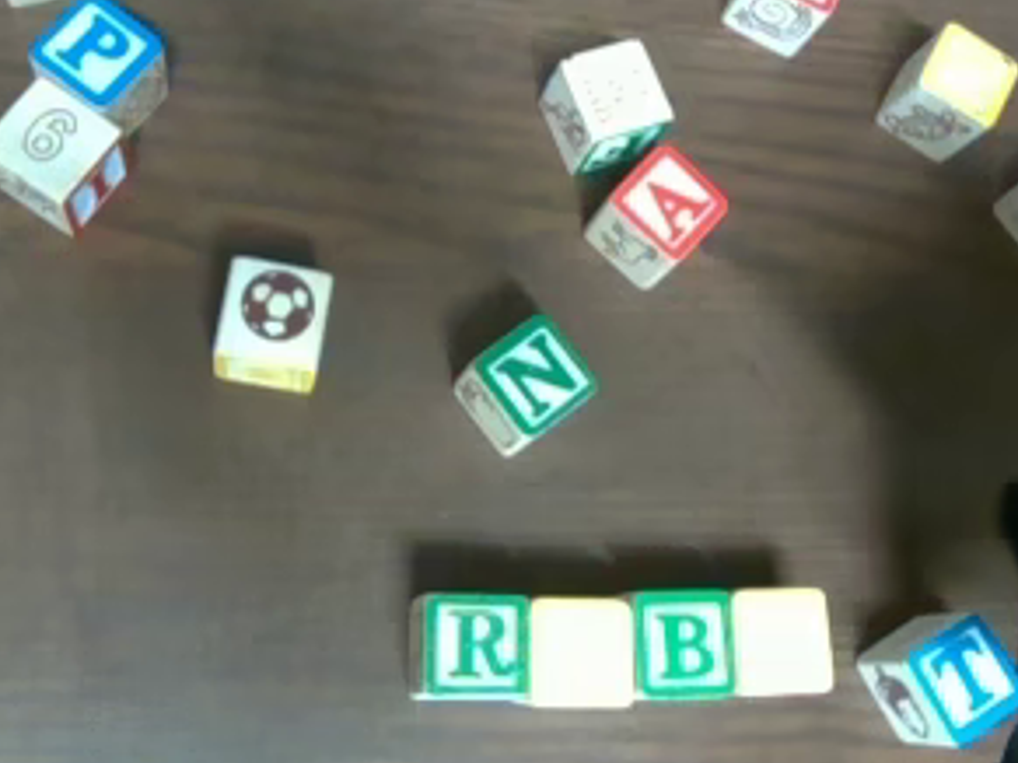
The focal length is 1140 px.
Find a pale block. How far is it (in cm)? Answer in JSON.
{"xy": [578, 628], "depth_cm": 32.2}
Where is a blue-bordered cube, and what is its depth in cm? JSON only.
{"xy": [96, 54], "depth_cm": 33.9}
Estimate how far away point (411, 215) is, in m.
0.376
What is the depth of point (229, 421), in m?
0.350
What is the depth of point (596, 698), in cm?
31.9
